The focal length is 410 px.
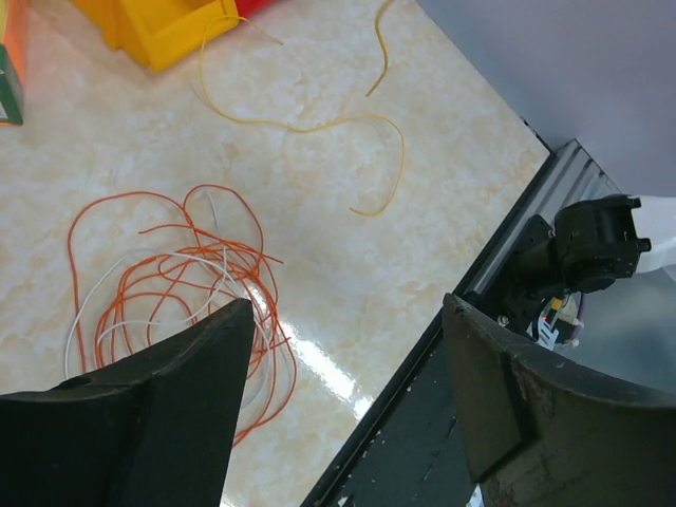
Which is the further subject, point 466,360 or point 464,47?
point 464,47

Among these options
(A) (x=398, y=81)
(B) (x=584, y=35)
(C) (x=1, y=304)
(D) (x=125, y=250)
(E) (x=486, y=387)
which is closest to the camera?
(E) (x=486, y=387)

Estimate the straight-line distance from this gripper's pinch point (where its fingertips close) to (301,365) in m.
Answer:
0.25

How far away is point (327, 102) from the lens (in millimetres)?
495

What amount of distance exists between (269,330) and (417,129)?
1.095ft

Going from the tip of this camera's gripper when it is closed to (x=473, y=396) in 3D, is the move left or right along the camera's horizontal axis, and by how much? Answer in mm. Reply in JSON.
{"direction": "right", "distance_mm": 34}

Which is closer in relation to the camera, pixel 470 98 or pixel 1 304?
pixel 1 304

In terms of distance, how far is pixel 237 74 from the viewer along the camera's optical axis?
0.45 m

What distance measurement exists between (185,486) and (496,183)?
0.57 m

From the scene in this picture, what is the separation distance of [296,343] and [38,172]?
26.2cm

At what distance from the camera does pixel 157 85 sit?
1.340 ft

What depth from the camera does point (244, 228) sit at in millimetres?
399

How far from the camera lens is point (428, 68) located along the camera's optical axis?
59.7cm

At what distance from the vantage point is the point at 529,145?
643mm

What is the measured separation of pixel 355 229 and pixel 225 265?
0.485 ft

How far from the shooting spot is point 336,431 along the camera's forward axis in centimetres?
37.2

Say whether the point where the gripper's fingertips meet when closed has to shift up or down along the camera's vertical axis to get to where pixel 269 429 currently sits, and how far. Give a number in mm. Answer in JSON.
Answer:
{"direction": "down", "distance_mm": 130}

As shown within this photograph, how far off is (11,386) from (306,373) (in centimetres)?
22.0

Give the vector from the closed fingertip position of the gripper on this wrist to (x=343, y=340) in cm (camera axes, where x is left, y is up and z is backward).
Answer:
(0.1, -6.5, -25.5)

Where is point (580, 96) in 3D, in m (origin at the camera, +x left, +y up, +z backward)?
(-0.378, 0.251, -0.652)

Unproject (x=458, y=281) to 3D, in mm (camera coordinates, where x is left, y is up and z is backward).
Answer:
(-138, -33, -492)

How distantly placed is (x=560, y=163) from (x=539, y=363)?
674mm

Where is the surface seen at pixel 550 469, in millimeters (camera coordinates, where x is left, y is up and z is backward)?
(-34, -36, -68)

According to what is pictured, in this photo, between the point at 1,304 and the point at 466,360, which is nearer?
the point at 466,360

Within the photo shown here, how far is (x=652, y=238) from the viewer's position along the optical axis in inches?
14.94

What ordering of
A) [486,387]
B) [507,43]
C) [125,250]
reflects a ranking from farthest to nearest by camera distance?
[507,43], [125,250], [486,387]

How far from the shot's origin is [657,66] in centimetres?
56.9
